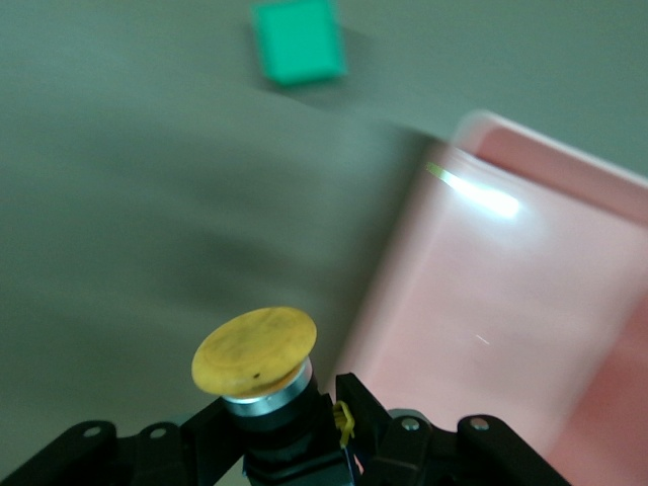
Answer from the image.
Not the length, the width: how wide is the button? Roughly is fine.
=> Somewhere near 4 cm.
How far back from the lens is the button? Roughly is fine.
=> The camera is 12 cm from the button.
